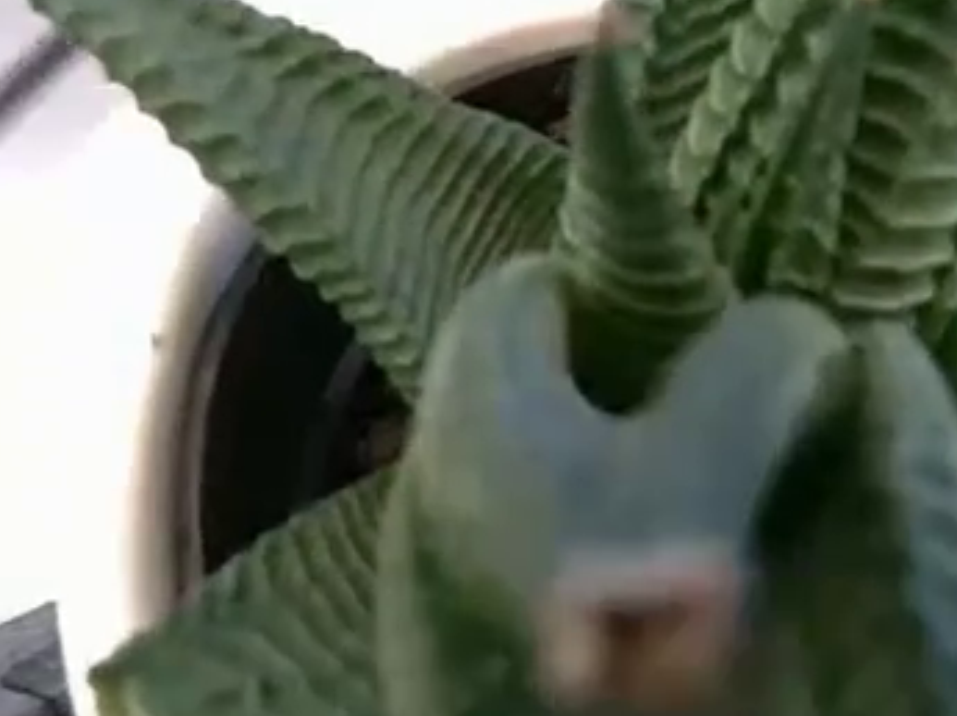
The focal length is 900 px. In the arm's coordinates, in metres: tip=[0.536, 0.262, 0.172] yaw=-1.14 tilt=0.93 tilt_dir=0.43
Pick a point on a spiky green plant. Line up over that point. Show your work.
Spiky green plant: at (852, 561)
Spot straight below the gripper: (645, 531)
Offset right in the picture ≈ 0.008 m
Offset up in the picture ≈ -0.023 m
Picture right, in the arm's axes = (cos(yaw), sin(yaw)) = (cos(-1.14), sin(-1.14)) = (0.418, -0.909)
Picture up, in the arm's axes = (-sin(yaw), cos(yaw)) = (0.909, 0.418)
Move = offset right * picture right + offset up * picture up = 0.008 * (0.418, -0.909) + (-0.023) * (0.909, 0.418) = (-0.018, -0.017) m
Goal = tip + move = (0.536, 0.262) + (-0.018, -0.017) = (0.518, 0.245) m
Length of the move = sqrt((-0.018)^2 + (-0.017)^2) = 0.025 m
Lined up before the move (within 0.02 m)? 0.025 >= 0.02, so no
